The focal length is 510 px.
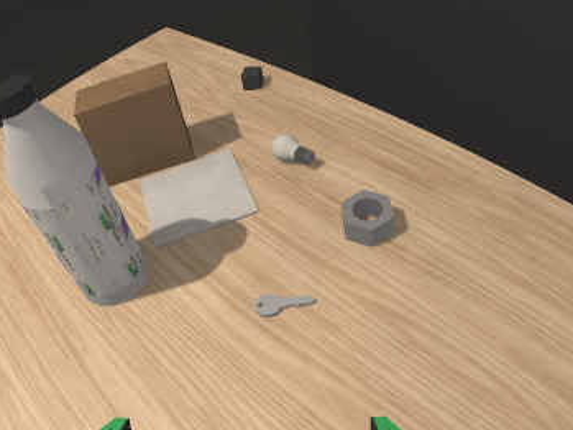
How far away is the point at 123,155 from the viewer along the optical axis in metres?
0.467

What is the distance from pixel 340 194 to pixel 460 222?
10.5cm

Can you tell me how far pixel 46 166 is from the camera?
28.9cm

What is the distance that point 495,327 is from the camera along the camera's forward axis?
329 millimetres

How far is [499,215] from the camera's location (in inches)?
15.64

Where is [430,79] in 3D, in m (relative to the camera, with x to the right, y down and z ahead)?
(0.247, -0.233, 0.829)

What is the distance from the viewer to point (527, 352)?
1.024 ft

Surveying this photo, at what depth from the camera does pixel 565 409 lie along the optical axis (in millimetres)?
279

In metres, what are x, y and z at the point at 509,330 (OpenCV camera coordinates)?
(0.156, 0.080, 0.326)

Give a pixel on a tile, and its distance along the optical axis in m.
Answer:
[196,199], 0.453 m

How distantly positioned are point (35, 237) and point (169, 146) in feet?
0.523

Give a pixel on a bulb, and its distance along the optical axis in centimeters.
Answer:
(291, 150), 45.7 centimeters

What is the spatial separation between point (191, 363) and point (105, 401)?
6.8 cm

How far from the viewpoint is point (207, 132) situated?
1.724 ft

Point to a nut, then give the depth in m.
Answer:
(373, 209), 0.409 m

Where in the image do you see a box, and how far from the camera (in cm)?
(133, 123), 44.7 cm

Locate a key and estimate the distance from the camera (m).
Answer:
[278,304], 0.364 m

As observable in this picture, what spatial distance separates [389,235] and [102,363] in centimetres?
24.3

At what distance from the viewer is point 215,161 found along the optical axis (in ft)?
1.595

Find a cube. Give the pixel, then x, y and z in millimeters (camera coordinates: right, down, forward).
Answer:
[252, 77], at (-39, -154, 558)
